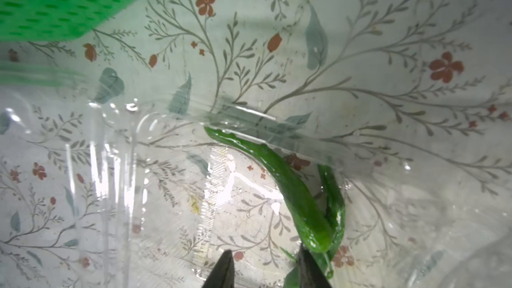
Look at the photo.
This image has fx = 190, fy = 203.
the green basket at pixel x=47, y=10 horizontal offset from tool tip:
11 cm to the left
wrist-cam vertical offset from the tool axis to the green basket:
10 cm up
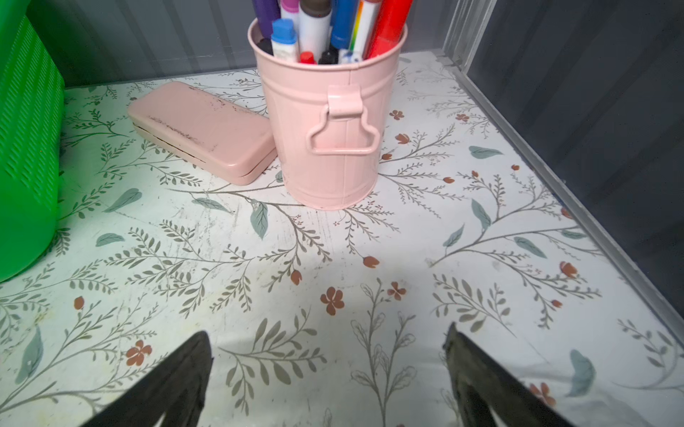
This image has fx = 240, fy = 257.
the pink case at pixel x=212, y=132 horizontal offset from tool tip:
11 cm to the left
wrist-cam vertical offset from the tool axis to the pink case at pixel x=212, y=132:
5 cm up
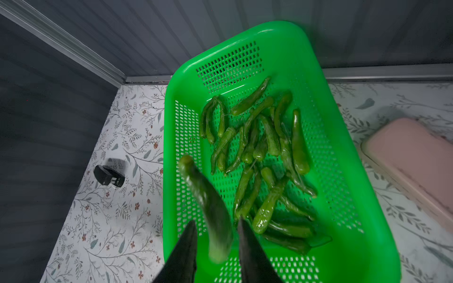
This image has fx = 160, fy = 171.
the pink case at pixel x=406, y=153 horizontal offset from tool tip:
24 cm to the right
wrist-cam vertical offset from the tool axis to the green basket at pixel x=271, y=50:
9 cm up
